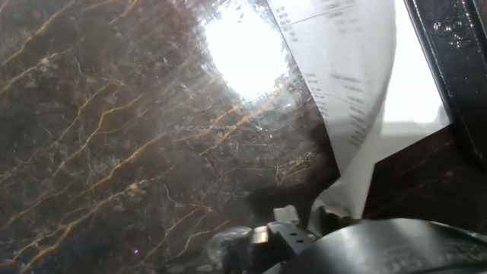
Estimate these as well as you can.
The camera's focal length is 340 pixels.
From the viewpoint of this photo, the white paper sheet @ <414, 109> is 299 mm away.
